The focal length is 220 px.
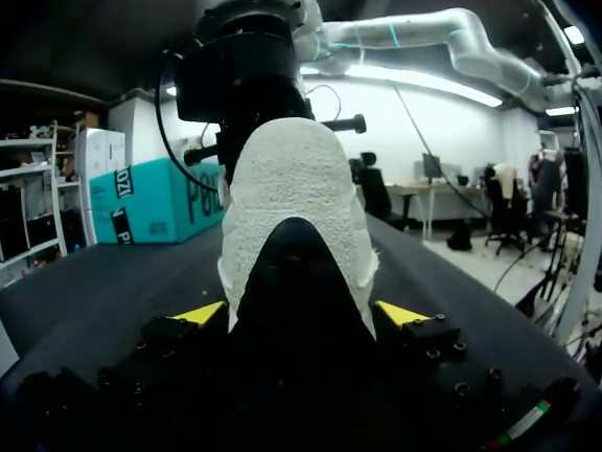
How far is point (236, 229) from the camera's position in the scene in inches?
3.60

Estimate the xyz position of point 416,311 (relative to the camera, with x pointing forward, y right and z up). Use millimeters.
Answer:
(139, 86, -63)

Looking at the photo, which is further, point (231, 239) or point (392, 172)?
point (392, 172)

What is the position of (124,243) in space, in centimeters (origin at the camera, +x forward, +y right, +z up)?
(36.2, -37.8, -3.8)

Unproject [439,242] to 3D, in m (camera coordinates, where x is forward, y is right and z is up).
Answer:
(2.547, 1.858, -0.221)

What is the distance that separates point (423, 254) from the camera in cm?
25.0

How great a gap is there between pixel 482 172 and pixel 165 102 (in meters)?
6.055

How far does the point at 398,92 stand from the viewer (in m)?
2.871

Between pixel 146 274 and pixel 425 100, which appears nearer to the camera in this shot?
pixel 146 274

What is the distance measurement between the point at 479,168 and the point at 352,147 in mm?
2583

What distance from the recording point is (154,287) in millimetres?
191

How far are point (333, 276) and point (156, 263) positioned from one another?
0.943 ft

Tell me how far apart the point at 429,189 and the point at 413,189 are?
34.0 cm

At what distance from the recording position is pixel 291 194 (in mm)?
88

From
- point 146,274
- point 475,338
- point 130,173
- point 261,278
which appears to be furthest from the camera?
point 130,173

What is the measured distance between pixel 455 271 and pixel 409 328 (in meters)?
0.180

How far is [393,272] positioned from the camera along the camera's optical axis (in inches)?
8.29

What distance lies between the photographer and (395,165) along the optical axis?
3151 mm

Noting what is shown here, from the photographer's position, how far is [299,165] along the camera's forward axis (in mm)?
88

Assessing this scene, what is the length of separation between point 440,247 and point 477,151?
235.8 cm

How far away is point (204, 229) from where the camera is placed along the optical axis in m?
0.456

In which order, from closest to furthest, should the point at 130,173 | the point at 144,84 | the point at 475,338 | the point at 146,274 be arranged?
the point at 475,338
the point at 146,274
the point at 130,173
the point at 144,84

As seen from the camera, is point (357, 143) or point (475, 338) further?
point (357, 143)
